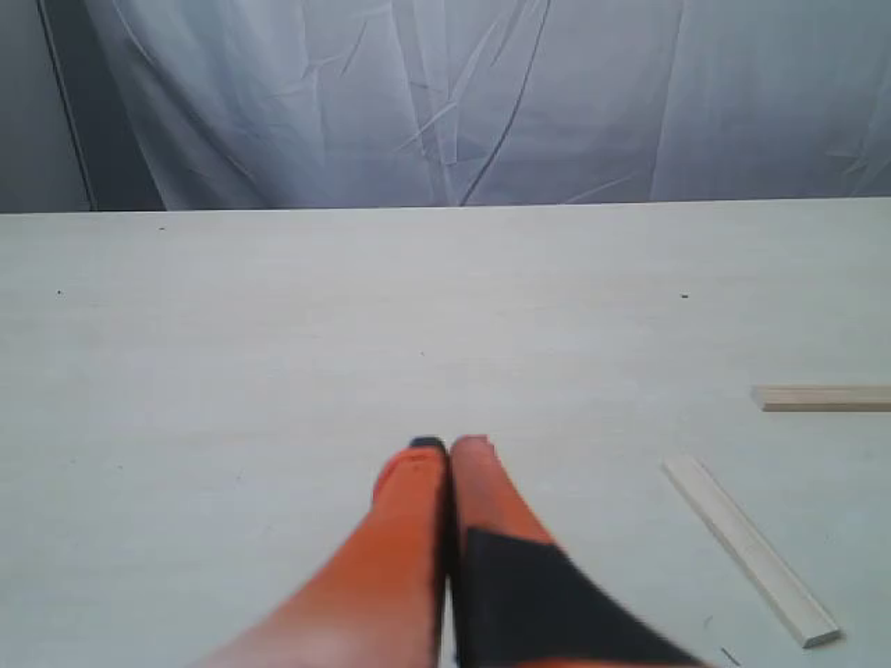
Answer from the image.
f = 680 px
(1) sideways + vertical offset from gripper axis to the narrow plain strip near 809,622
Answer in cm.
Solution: right: 15.5 centimeters / down: 16.1 centimeters
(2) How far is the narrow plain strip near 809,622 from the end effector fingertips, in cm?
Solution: roughly 25.8 centimeters
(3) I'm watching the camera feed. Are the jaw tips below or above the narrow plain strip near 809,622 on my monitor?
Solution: above
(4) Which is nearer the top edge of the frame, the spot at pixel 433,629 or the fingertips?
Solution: the fingertips
